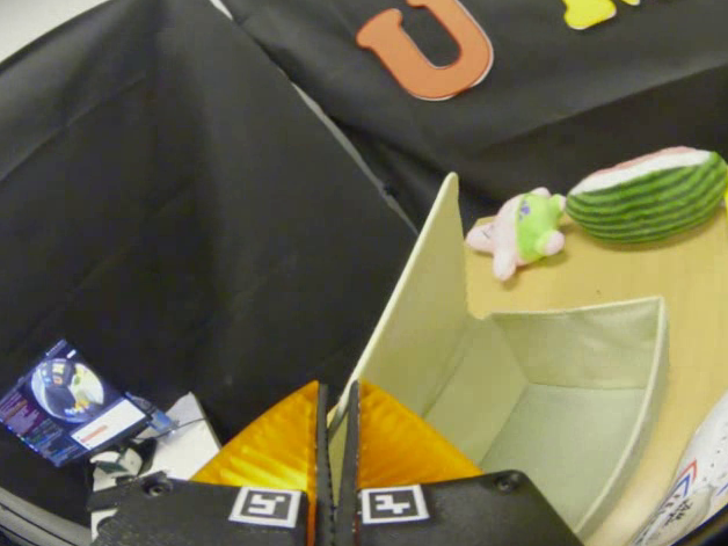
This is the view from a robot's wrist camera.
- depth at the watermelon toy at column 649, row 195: 42.2 cm
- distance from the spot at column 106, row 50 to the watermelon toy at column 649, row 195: 132.3 cm
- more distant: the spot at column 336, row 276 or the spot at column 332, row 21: the spot at column 336, row 276
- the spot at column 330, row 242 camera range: 104.5 cm
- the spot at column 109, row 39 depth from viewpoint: 66.5 cm
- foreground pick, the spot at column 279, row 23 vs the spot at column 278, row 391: the spot at column 279, row 23
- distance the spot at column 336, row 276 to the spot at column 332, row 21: 80.0 cm
